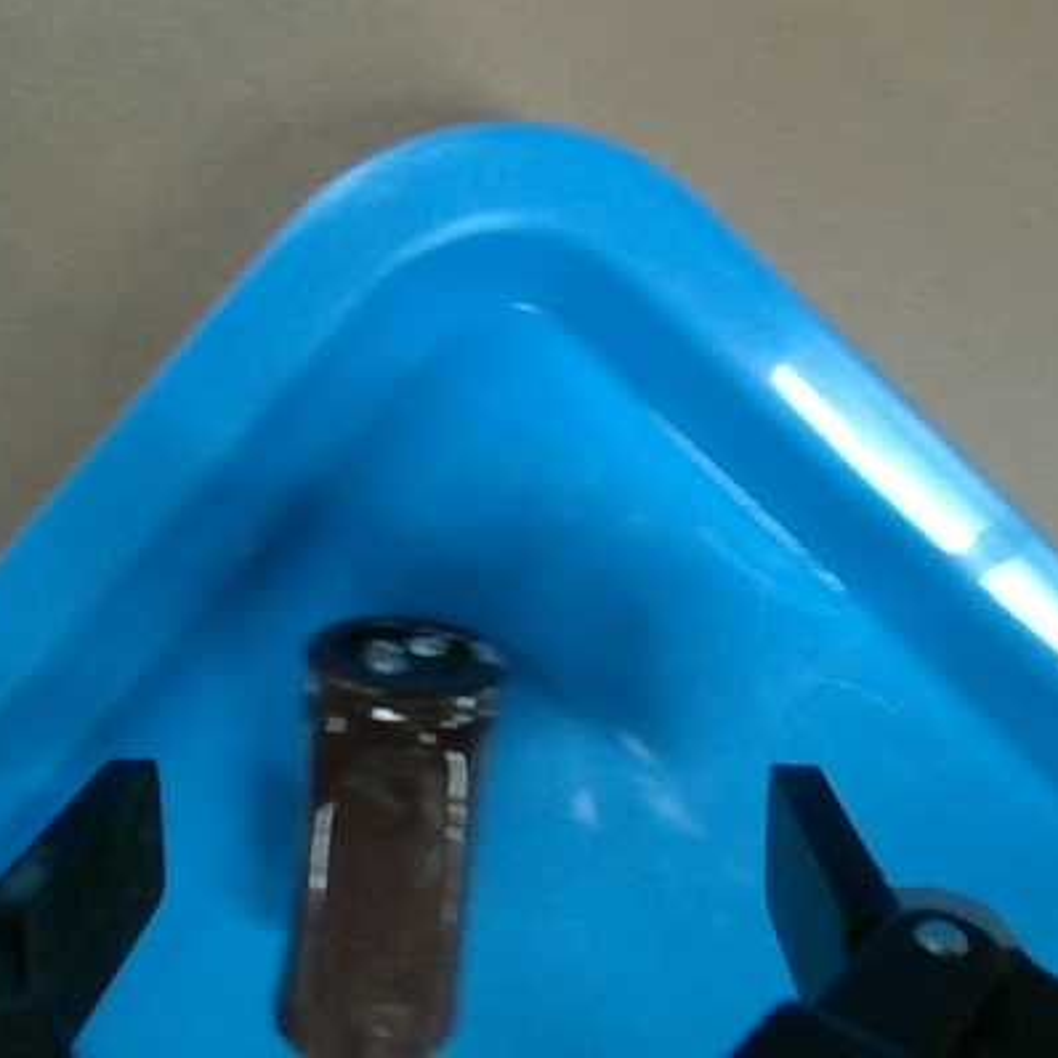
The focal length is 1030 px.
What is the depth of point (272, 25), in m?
0.154
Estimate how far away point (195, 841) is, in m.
0.172
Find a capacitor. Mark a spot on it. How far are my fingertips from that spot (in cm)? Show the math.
Where the fingertips would meet: pixel (464, 820), depth ≈ 16.4 cm
Capacitor: pixel (384, 833), depth ≈ 14.4 cm
Forward = object depth − fingertip depth = 14.4 − 16.4 = -2.0 cm
Right of the fingertips ≈ -1.0 cm
Down from the fingertips ≈ -0.6 cm
Straight-line distance = √(forward² + right² + down²) = √((-2.0)² + (-1.0)² + (-0.6)²) = 2.3 cm
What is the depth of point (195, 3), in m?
0.154
